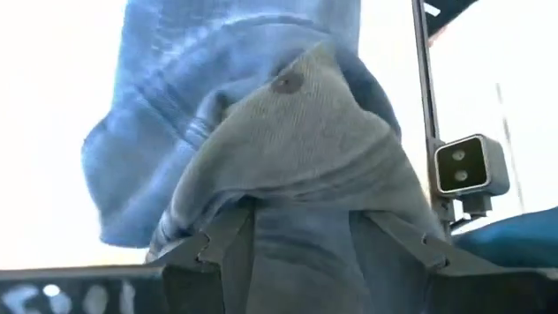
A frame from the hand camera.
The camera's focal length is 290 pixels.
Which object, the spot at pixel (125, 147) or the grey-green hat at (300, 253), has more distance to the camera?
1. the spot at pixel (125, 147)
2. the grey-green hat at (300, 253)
1. the spot at pixel (125, 147)
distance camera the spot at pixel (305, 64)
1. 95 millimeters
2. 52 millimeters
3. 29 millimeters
1. 95 millimeters
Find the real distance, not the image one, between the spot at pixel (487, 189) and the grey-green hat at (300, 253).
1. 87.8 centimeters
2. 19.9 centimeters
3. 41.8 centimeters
2. 19.9 centimeters
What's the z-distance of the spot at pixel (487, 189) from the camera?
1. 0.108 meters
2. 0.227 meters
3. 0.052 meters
2. 0.227 meters
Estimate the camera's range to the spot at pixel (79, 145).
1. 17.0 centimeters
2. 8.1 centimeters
1. 17.0 centimeters
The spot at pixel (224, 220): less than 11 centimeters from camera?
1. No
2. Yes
2. Yes
